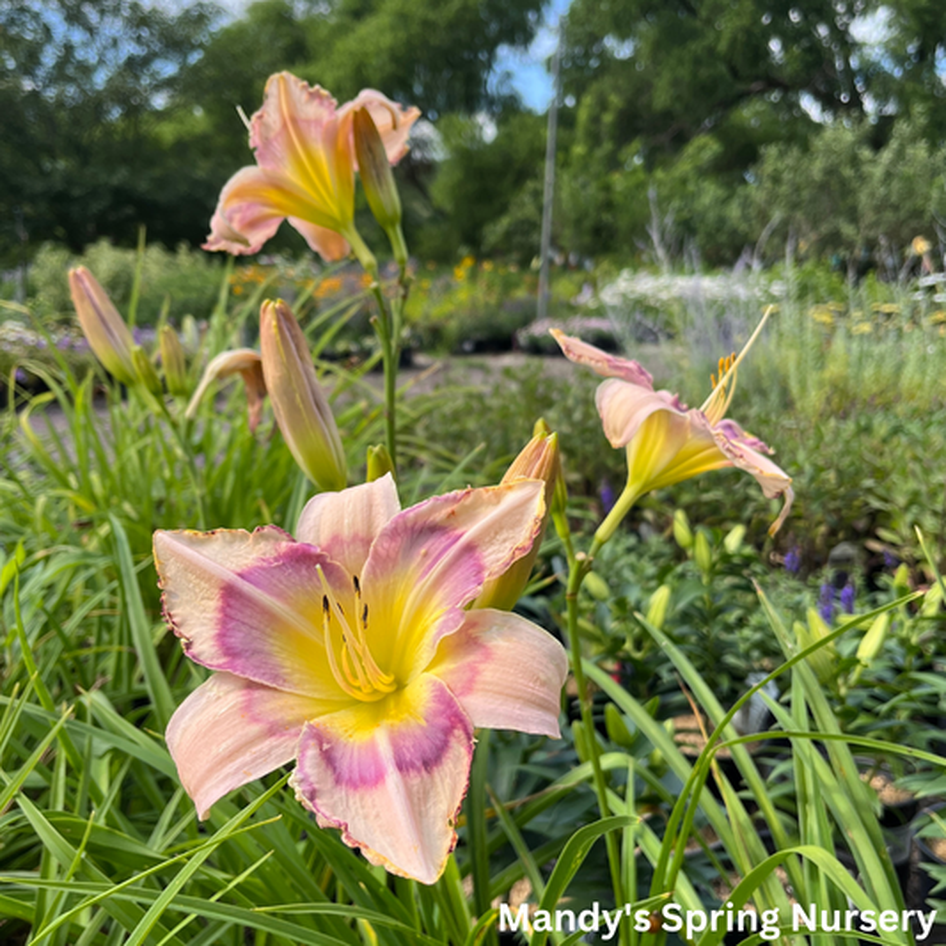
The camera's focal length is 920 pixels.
I'd like to know the distance between the stamen at (352, 650) and the flower bud at (300, 398). Reply in plain English. -> Taking depth into account, the stamen at (352, 650) and the flower bud at (300, 398) are 132 millimeters apart.
Could you tell me how long the flower bud at (300, 398) is in the real world? Reply in plain English. -> Taking its longest dimension, the flower bud at (300, 398) measures about 85 millimeters.
Grasp planning: width of the flower bud at (300, 398)? Reply in plain English. -> The width across the flower bud at (300, 398) works out to 22 millimeters.
What distance is the daylily bloom at (361, 661) from the camera at? Reply in plain English. -> The range from the camera to the daylily bloom at (361, 661) is 316 millimeters.
